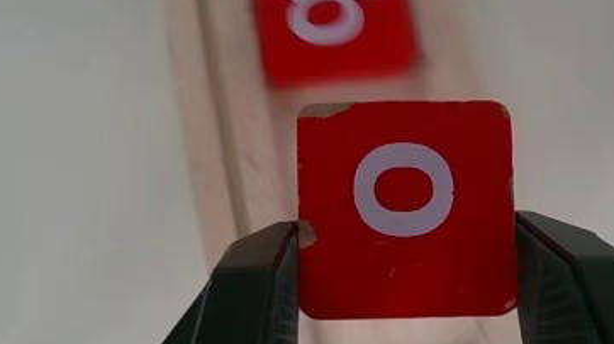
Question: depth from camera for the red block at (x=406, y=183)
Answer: 9.8 cm

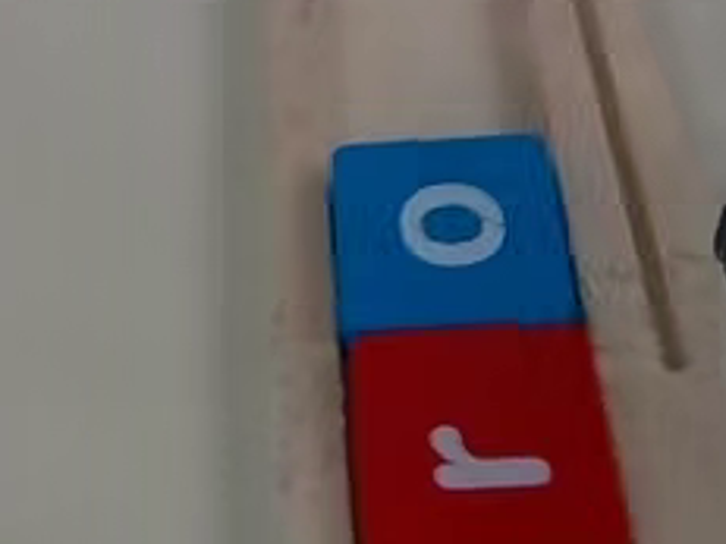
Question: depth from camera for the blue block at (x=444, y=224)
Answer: 16.8 cm

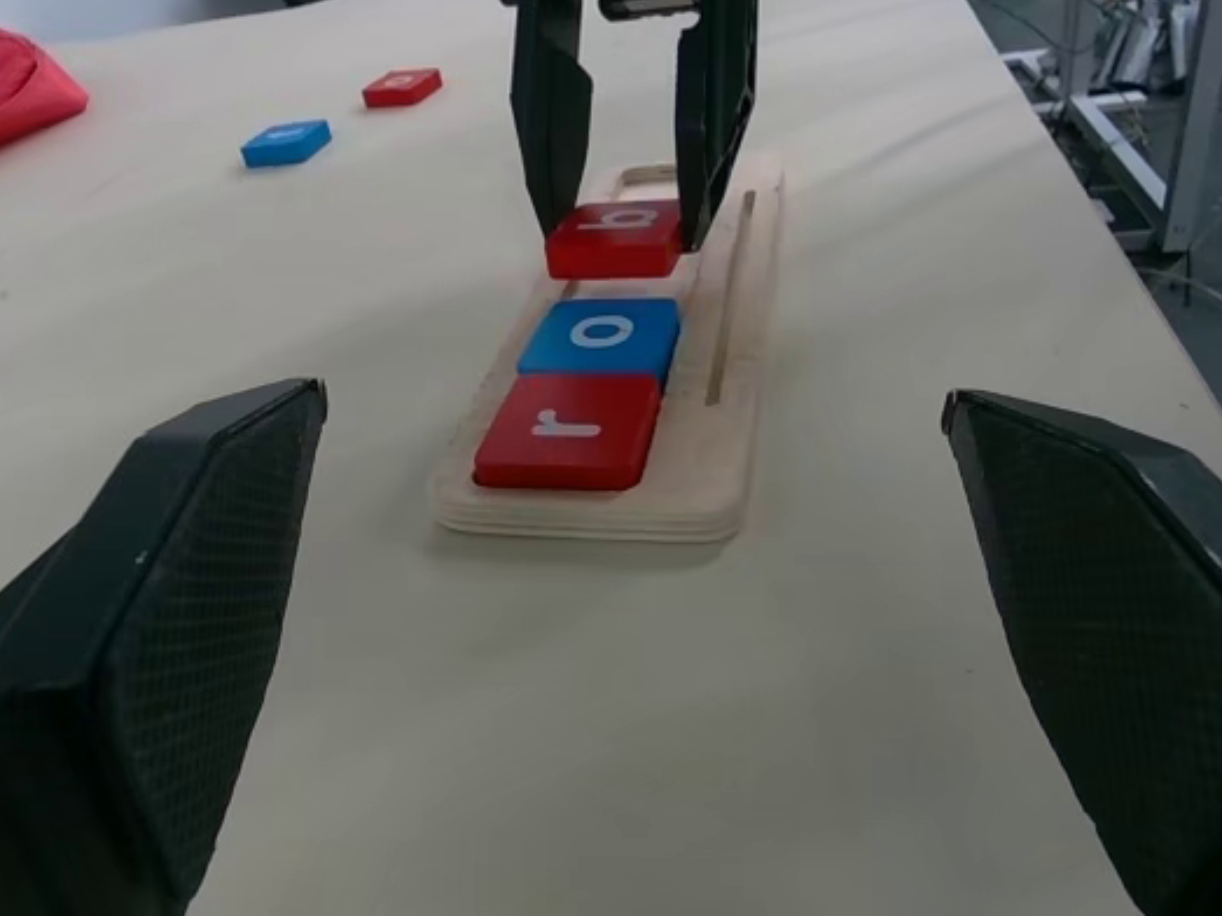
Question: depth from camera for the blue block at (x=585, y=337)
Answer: 18.9 cm

